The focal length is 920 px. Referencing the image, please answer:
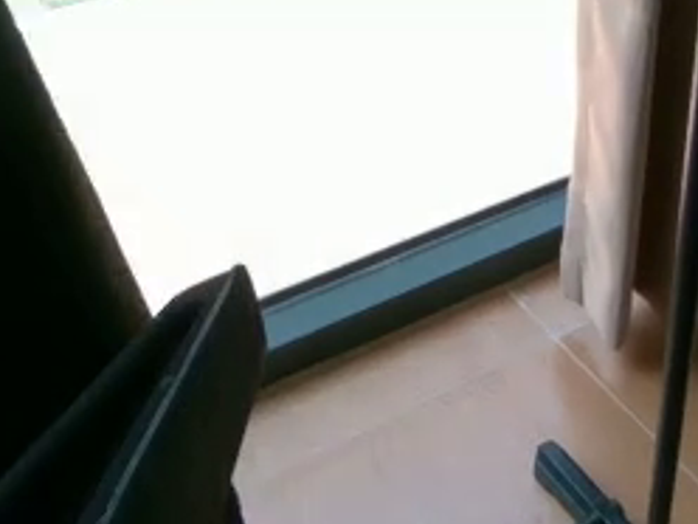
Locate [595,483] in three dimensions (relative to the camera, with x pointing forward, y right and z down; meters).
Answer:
(1.031, 0.286, 0.259)

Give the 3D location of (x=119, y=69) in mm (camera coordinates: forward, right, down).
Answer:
(1106, -245, -211)

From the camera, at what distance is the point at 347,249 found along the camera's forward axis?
1312 mm

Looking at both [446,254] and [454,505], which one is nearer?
[454,505]

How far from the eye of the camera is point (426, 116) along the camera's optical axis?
49.35 inches

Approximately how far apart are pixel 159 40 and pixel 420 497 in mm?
592

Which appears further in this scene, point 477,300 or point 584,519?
point 477,300

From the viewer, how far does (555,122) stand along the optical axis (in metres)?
1.332

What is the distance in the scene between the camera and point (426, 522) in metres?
1.027

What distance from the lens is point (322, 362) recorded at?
1252mm

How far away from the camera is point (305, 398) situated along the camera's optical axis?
1209mm

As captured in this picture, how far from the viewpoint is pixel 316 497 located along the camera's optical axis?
1.083m

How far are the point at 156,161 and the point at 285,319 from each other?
25.6cm

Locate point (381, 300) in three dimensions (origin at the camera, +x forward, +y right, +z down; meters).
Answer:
(1.252, 0.046, 0.052)

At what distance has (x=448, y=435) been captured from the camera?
1124 mm

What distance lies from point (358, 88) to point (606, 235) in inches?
14.40

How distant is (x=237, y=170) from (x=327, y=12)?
22.3 centimetres

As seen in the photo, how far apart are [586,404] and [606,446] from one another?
73 millimetres

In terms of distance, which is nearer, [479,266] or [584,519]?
[584,519]

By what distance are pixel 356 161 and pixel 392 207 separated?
9.1cm

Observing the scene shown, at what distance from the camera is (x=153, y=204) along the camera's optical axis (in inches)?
46.88
